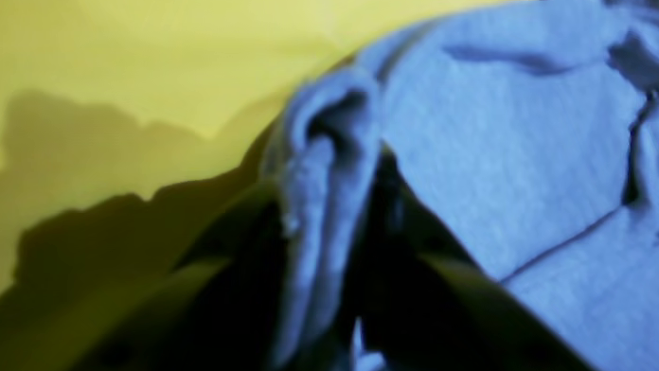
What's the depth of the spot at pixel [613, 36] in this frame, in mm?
Depth: 344 mm.

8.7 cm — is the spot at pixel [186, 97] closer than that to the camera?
no

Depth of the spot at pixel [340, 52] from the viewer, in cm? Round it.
Depth: 23 cm.

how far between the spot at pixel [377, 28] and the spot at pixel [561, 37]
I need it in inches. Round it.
About 5 in, straight-line.

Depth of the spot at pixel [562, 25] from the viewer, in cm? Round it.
Looks like 31 cm.

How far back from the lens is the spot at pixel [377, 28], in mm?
Close to 240 mm.

